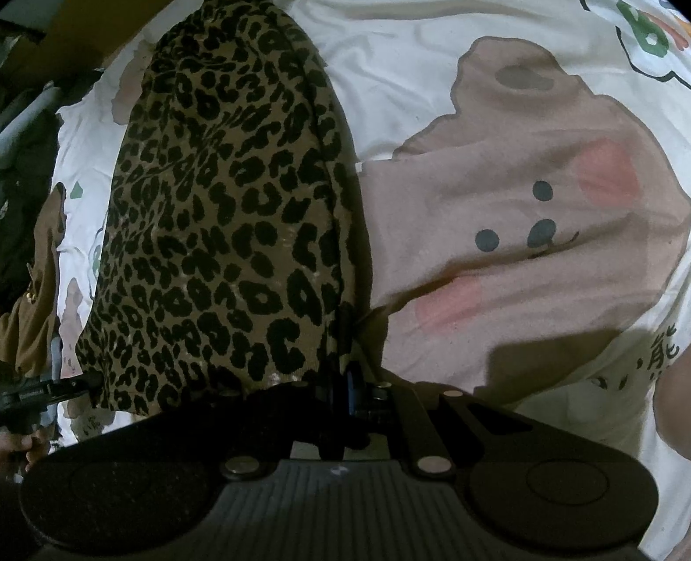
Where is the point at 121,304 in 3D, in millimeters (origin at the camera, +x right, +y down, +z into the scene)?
(-201, 19, 245)

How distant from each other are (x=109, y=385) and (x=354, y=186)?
0.975 feet

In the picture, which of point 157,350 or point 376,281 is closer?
point 376,281

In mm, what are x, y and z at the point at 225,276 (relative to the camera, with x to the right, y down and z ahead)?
(-65, -3, 171)

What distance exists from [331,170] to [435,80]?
71mm

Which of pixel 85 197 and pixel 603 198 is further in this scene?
pixel 85 197

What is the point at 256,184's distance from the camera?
16.3cm

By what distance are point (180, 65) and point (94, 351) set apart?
29.9cm

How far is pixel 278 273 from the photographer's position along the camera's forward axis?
0.15m

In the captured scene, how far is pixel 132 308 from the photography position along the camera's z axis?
0.24 m

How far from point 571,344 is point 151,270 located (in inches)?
10.52

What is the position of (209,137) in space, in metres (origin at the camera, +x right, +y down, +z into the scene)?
(-0.091, -0.097, 0.193)

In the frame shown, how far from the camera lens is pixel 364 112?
0.16 meters

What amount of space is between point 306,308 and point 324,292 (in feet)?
0.04

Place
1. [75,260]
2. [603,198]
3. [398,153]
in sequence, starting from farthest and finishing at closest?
[75,260] → [398,153] → [603,198]

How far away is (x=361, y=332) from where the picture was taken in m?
0.15

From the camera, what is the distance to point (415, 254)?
0.14 meters

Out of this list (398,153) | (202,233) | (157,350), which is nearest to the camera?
(398,153)

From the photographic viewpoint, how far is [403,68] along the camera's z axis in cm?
14.6

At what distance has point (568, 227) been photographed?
11.1 centimetres

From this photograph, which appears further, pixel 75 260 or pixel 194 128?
pixel 75 260

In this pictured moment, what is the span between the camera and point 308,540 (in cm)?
3.7

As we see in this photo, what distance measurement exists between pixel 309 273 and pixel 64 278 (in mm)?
465
